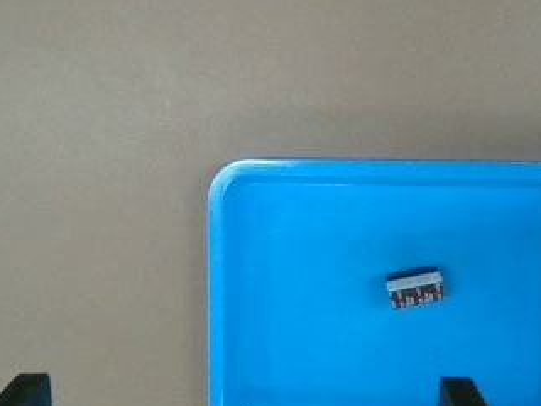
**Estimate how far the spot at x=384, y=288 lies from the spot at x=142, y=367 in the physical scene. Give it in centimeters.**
They're about 24.0cm apart.

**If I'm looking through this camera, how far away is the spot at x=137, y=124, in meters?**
Approximately 0.600m.

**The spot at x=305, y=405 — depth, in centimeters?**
The depth is 61.5cm.

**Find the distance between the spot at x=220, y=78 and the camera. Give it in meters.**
It's about 0.586m away.

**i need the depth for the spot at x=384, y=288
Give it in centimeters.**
Roughly 59.3cm from the viewpoint.

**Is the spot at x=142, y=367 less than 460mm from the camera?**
no

